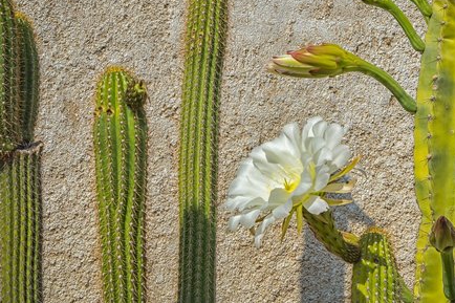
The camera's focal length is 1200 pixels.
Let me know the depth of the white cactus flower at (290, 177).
About 1521 mm from the camera.
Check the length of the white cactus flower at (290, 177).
Around 186 mm, longest side.
